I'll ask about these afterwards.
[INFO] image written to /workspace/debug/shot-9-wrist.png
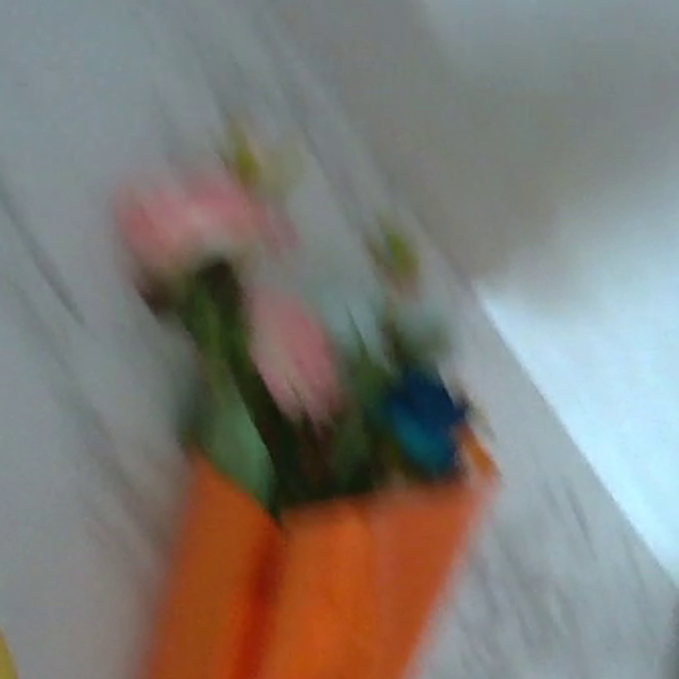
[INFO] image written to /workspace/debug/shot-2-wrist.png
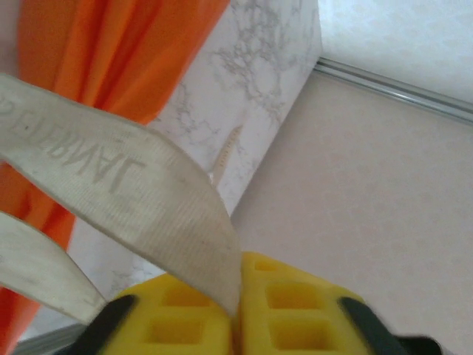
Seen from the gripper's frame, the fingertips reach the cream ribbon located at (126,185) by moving 0.9 in left, 1.6 in up and 0.7 in back.
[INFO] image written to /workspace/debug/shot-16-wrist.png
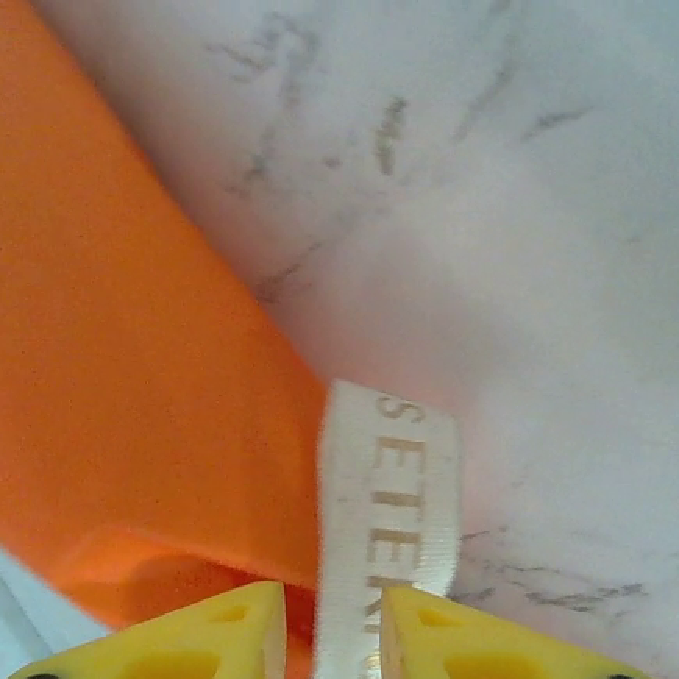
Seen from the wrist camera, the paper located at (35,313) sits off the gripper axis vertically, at 1.2 in up.
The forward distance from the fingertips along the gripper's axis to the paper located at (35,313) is 2.2 in.
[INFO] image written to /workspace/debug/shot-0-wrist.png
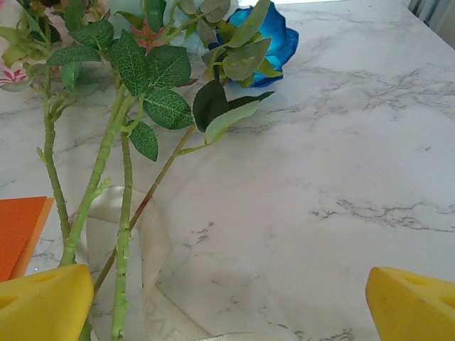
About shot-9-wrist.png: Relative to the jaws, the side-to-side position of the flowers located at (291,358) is 2.5 in left.
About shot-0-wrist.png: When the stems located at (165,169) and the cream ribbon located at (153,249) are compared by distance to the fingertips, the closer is the cream ribbon.
